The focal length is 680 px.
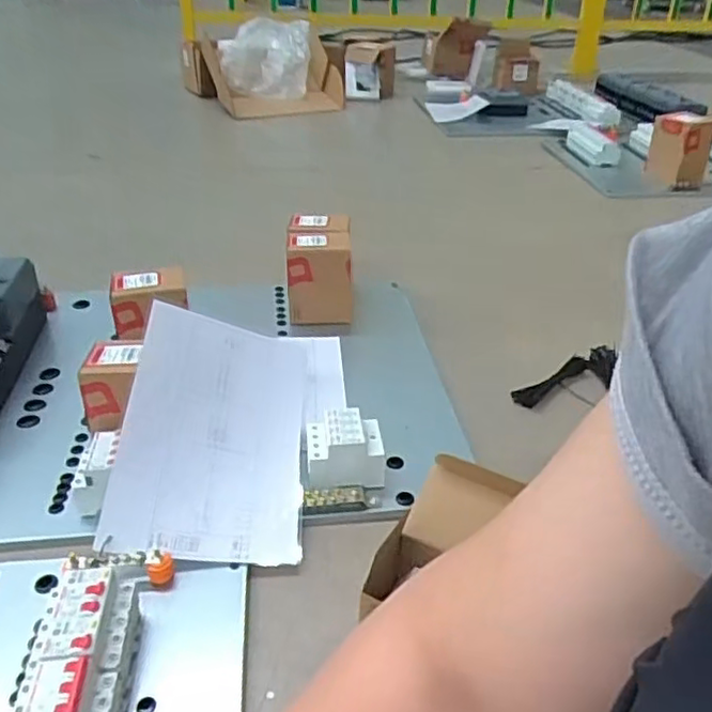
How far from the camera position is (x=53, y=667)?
0.56 meters

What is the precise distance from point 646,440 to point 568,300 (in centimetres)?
100.0

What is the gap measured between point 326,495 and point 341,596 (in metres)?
0.12

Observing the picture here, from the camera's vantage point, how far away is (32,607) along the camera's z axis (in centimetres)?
68.4

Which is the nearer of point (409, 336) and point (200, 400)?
point (200, 400)

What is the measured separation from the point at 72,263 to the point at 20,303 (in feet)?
1.95

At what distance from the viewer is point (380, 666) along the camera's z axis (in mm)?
306

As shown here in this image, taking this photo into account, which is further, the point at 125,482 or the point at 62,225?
the point at 62,225

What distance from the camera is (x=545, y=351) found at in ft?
3.87

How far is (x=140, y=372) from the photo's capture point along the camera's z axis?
0.81 m

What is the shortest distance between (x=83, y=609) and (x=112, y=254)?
1.21 metres

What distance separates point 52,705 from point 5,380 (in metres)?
0.57

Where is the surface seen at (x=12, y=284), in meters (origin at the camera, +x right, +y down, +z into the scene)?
(-0.531, -0.110, 1.056)

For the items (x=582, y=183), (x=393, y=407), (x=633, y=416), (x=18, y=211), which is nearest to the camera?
(x=633, y=416)

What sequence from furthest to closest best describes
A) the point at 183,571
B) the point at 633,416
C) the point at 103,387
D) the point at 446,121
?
1. the point at 446,121
2. the point at 103,387
3. the point at 183,571
4. the point at 633,416

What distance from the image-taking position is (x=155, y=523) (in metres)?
0.73

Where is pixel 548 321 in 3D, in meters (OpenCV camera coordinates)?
(0.329, -0.059, 1.166)

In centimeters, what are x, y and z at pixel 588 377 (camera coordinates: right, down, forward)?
(35.2, 3.3, 103.5)

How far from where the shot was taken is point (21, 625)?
0.67 metres

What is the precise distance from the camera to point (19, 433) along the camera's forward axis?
93.1 centimetres

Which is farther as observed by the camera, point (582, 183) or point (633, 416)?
point (582, 183)

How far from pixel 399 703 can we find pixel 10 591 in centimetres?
55.9

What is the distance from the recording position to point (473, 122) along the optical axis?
2.37m
